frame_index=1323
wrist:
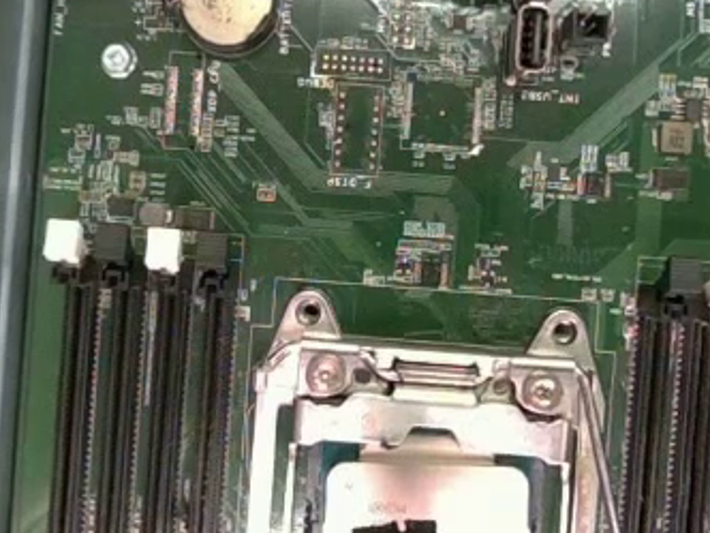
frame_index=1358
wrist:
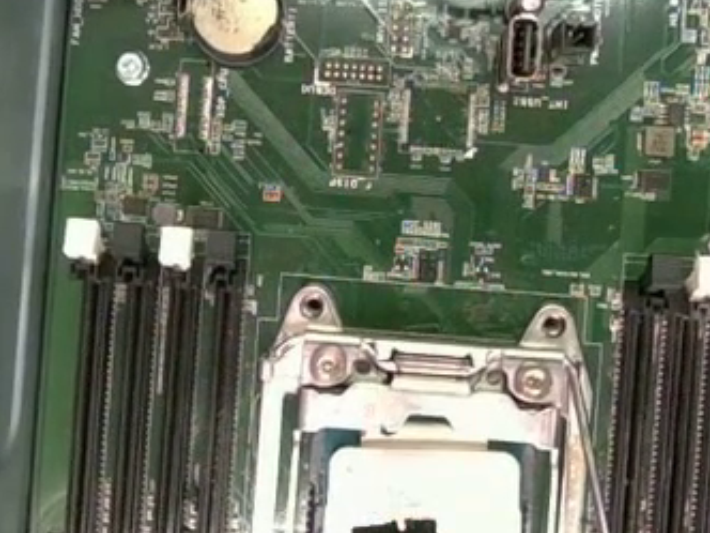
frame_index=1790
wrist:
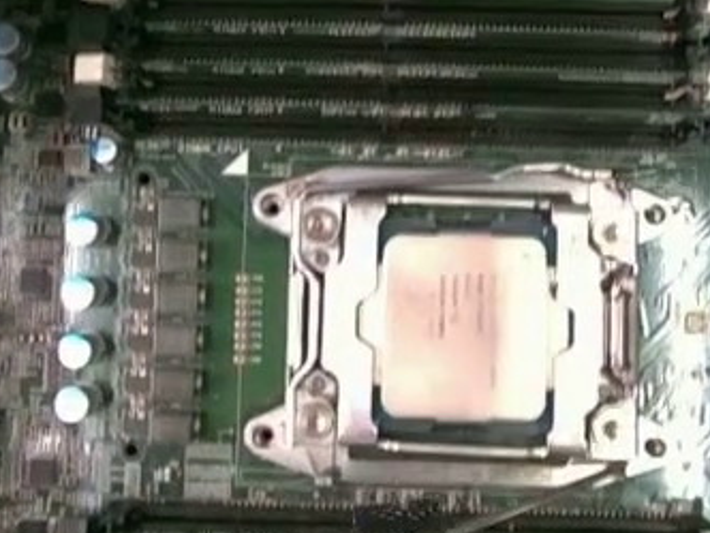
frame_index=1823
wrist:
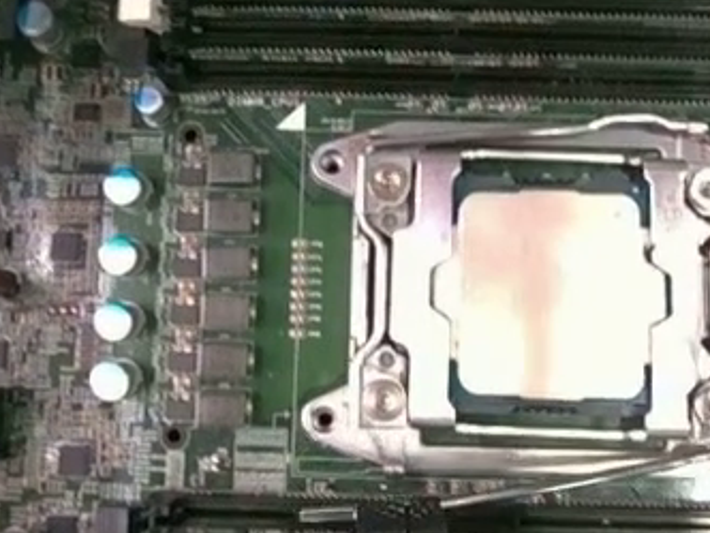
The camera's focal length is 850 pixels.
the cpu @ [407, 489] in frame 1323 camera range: 18.1 centimetres
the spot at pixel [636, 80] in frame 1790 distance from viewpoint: 20.8 centimetres
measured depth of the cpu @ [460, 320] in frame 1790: 20.0 centimetres
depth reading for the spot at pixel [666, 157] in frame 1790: 20.9 centimetres
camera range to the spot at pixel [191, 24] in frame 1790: 20.9 centimetres
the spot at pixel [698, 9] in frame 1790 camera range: 19.7 centimetres
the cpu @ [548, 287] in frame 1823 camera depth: 17.8 centimetres
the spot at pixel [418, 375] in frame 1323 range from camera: 18.3 centimetres
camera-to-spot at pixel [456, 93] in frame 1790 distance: 20.7 centimetres
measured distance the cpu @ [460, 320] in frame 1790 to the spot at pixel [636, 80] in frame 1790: 7.4 centimetres
